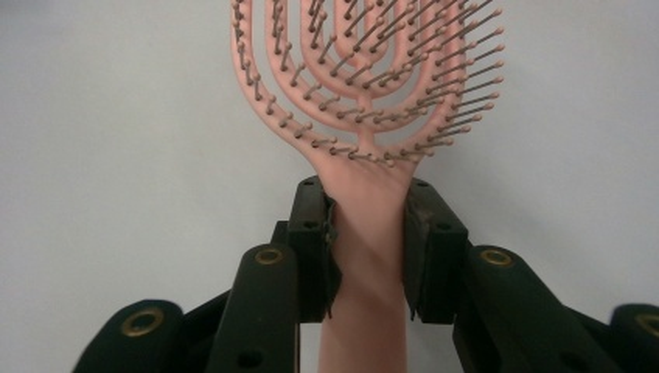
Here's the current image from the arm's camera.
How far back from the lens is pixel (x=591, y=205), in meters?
I'd estimate 0.152 meters.
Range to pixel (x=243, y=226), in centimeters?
15.9 centimeters, roughly.
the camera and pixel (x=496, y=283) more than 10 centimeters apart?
Nope.
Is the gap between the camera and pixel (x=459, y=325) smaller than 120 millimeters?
Yep.
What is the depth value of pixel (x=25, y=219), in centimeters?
Roughly 16.8 centimeters.
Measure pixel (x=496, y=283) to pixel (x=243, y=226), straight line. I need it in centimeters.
Estimated: 12.1 centimeters.
